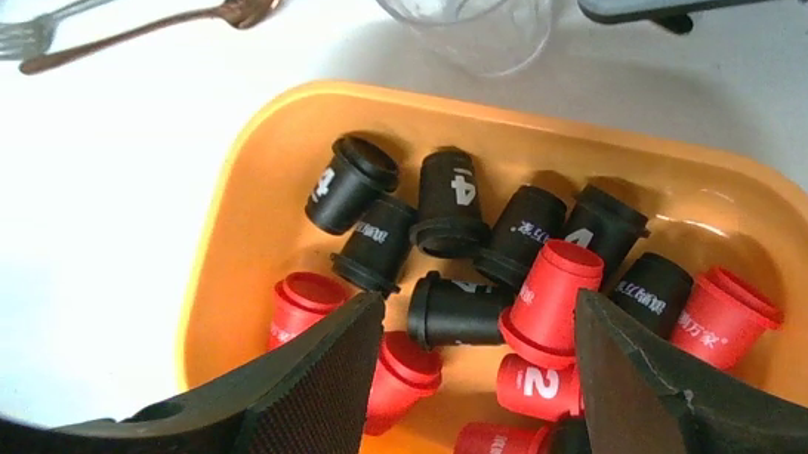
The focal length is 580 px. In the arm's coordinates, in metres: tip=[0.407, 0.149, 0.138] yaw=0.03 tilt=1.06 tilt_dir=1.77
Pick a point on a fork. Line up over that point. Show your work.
Fork: pixel (27, 39)
Spot straight below the gripper: (523, 316)
Error right in the picture ≈ -0.331 m
Error up in the picture ≈ 0.181 m
Picture right, in the arm's axes = (cos(yaw), sin(yaw)) = (cos(0.03), sin(0.03)) = (1.000, 0.030)
Picture up, in the arm's axes = (-sin(yaw), cos(yaw)) = (-0.030, 1.000)
Move = error right · picture right + error up · picture up = -0.331 · (1.000, 0.030) + 0.181 · (-0.030, 1.000) = (-0.336, 0.171) m
Goal = tip + move = (0.407, 0.149) + (-0.336, 0.171) = (0.071, 0.320) m
Length of the move = √((-0.336)² + 0.171²) = 0.377 m
Already lined up (within 0.02 m)? 0.377 ≥ 0.02, so no
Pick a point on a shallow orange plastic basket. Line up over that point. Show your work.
Shallow orange plastic basket: pixel (721, 209)
Spot straight below the gripper: (523, 316)
Error right in the picture ≈ 0.077 m
Error up in the picture ≈ 0.044 m
Picture right, in the arm's axes = (cos(yaw), sin(yaw)) = (cos(0.03), sin(0.03)) = (1.000, 0.030)
Picture up, in the arm's axes = (-sin(yaw), cos(yaw)) = (-0.030, 1.000)
Move = error right · picture right + error up · picture up = 0.077 · (1.000, 0.030) + 0.044 · (-0.030, 1.000) = (0.076, 0.046) m
Goal = tip + move = (0.407, 0.149) + (0.076, 0.046) = (0.483, 0.195) m
Length of the move = √(0.076² + 0.046²) = 0.089 m
Already lined up (within 0.02 m)? 0.089 ≥ 0.02, so no
